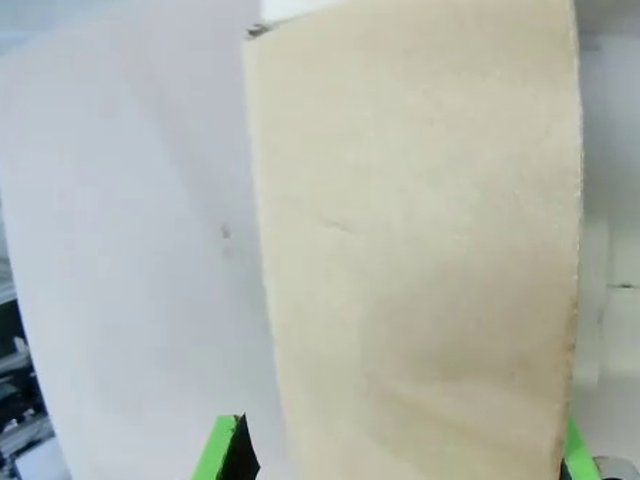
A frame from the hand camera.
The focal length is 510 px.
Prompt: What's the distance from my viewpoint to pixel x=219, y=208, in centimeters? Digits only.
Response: 33.0

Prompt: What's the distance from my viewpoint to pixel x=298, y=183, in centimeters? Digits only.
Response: 17.1

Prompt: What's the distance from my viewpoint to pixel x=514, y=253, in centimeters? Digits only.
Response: 12.7

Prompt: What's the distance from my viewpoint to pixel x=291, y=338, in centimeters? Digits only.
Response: 19.0

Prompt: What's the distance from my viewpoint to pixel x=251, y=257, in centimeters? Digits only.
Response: 32.7

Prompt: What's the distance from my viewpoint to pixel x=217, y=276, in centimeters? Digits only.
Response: 34.4

